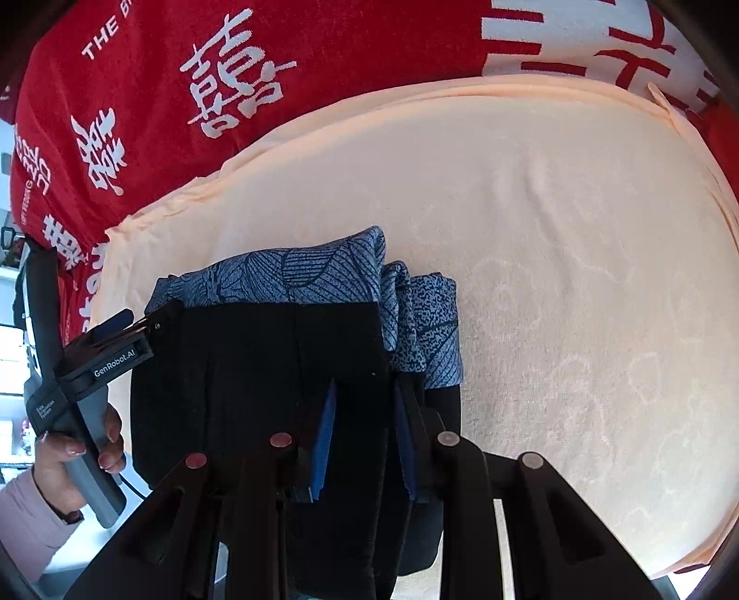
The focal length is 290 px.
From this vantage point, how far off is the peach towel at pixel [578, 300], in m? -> approximately 0.137 metres
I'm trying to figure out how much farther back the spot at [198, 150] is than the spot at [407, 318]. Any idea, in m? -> approximately 0.180 metres
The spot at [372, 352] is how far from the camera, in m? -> approximately 0.114 metres
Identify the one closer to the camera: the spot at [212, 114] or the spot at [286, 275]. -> the spot at [286, 275]
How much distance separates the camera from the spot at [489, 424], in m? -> approximately 0.142 metres
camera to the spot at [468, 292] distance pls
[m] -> approximately 0.165 metres
